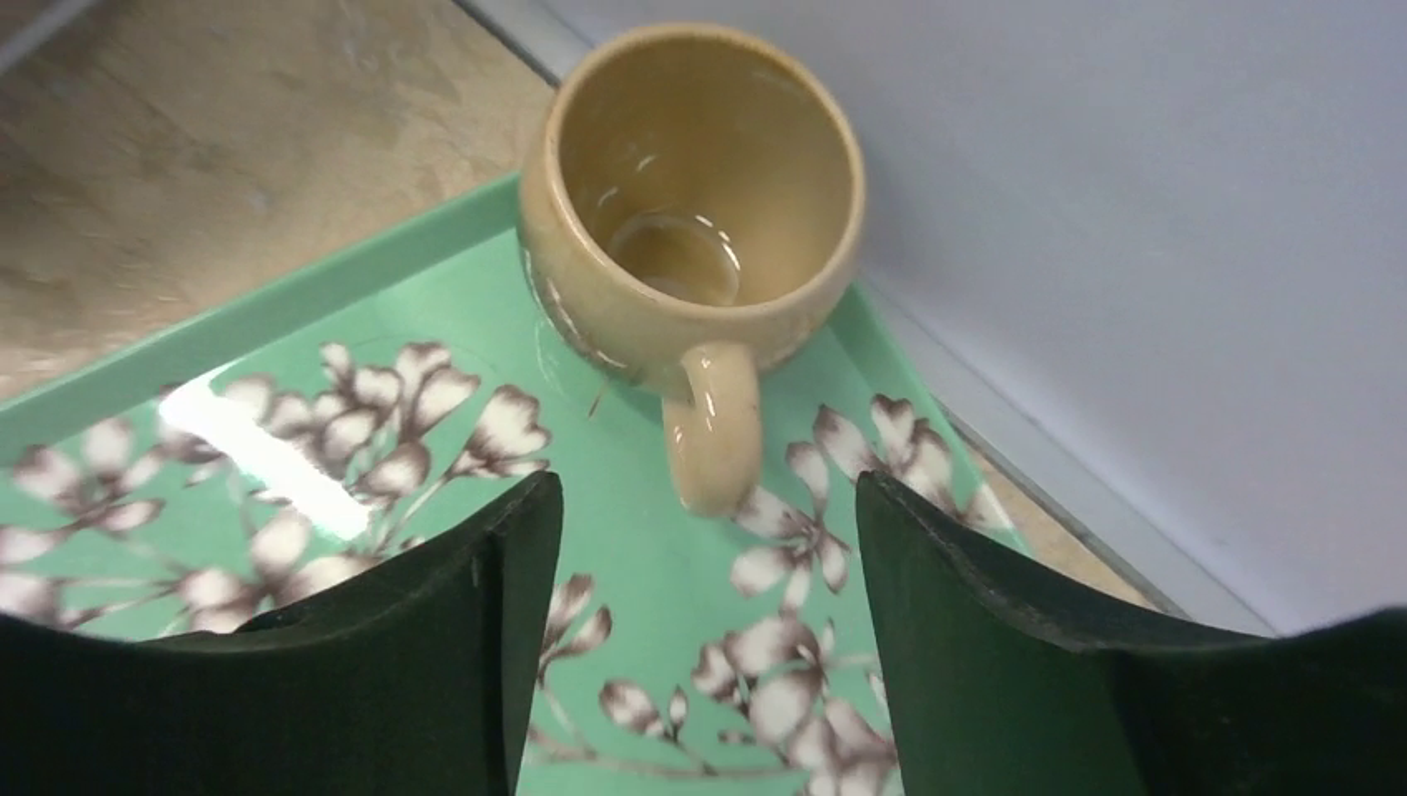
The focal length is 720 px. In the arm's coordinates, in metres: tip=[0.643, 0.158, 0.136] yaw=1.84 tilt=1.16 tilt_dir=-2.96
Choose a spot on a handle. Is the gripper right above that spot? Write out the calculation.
Handle: pixel (715, 422)
Where the gripper would land: (652, 529)
Offset right in the image ≈ 0.008 m
Offset up in the image ≈ 0.021 m
Image right, in the arm's axes = (cos(yaw), sin(yaw)) = (cos(1.84), sin(1.84)) = (-0.266, 0.964)
Image up, in the arm's axes = (-sin(yaw), cos(yaw)) = (-0.964, -0.266)
Move = offset right × image right + offset up × image up = 0.008 × (-0.266, 0.964) + 0.021 × (-0.964, -0.266) = (-0.022, 0.002) m
Target = tip + move = (0.643, 0.158) + (-0.022, 0.002) = (0.621, 0.160) m
Distance to move = √((-0.022)² + 0.002²) = 0.022 m
Lined up (within 0.02 m)? 0.022 ≥ 0.02, so no
